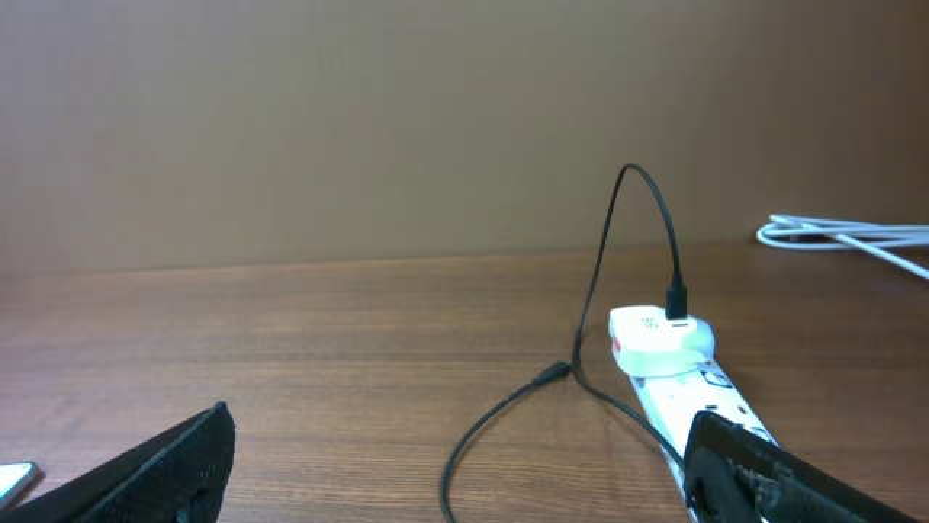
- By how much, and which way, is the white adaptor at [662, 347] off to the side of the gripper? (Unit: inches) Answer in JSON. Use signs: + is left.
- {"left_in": -5.6}
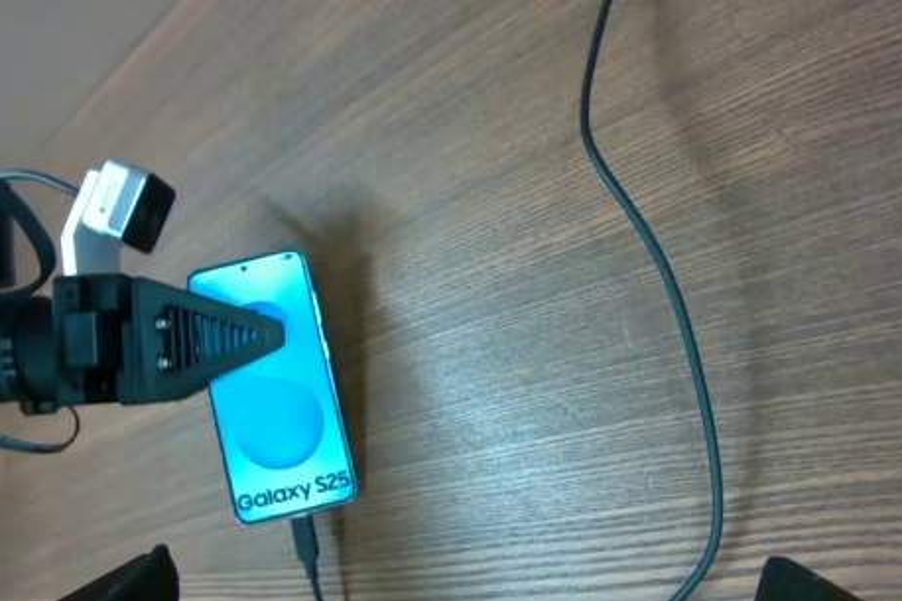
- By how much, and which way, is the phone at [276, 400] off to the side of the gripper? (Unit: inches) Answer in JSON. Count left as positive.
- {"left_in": 4.1}
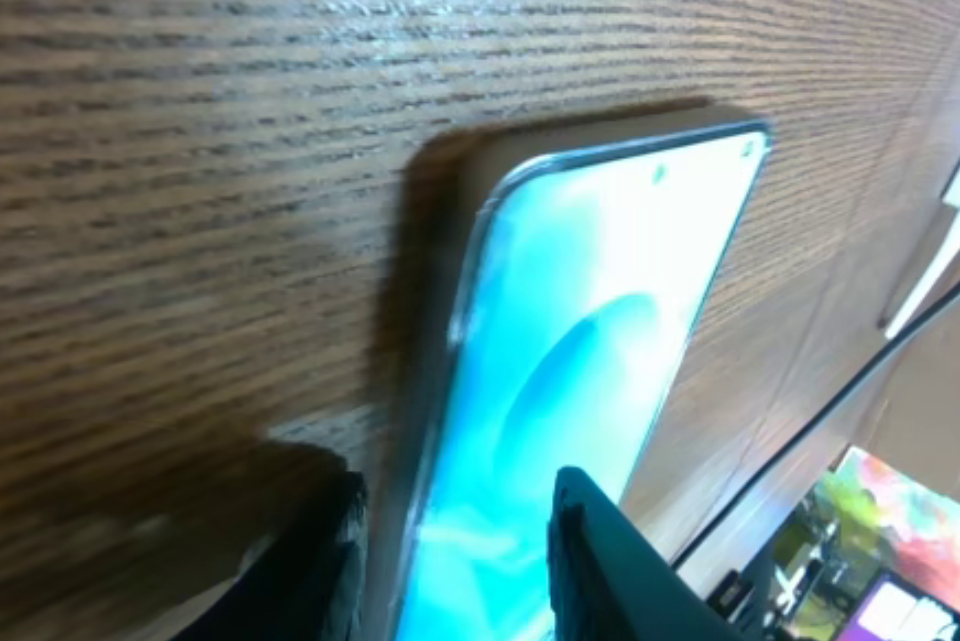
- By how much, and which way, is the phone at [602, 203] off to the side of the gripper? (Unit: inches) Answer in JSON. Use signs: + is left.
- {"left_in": -0.8}
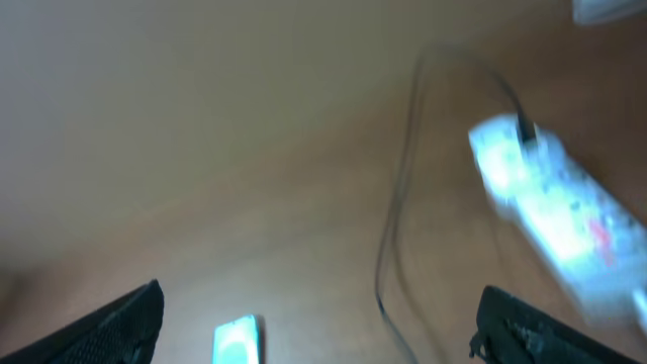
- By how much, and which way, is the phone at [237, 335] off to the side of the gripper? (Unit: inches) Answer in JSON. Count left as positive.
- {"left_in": 4.1}
